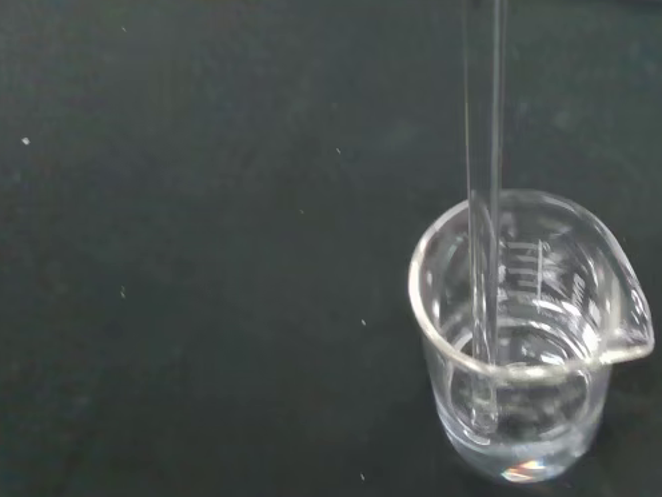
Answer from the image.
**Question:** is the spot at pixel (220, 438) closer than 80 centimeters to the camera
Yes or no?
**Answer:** yes

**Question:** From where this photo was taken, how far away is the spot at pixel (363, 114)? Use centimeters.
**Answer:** about 43.7 centimeters

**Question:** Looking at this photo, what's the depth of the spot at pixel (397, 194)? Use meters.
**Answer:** about 0.405 meters

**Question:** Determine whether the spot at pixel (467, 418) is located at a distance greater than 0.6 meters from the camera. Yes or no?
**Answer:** no

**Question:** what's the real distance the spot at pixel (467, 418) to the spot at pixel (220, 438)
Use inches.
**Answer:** about 4.6 inches

